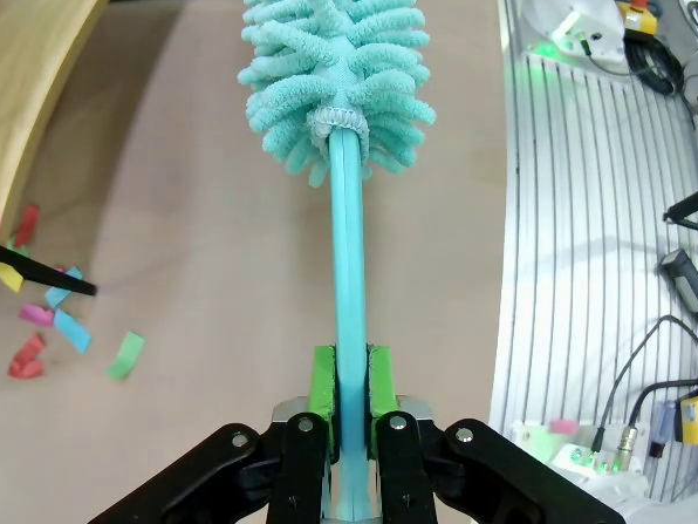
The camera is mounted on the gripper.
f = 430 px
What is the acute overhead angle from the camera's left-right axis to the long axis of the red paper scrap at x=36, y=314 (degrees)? around 8°
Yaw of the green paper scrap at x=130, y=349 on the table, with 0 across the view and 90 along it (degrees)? around 63°
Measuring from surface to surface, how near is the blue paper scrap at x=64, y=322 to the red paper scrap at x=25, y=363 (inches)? around 0.9 inches
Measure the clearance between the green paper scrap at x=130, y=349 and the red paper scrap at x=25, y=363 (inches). around 3.3 inches
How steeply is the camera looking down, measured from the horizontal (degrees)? around 77°
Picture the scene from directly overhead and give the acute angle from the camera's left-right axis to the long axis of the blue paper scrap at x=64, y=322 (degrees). around 33°
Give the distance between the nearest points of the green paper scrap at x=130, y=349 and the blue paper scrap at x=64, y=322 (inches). around 1.3 inches
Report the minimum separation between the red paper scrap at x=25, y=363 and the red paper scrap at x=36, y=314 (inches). around 0.4 inches
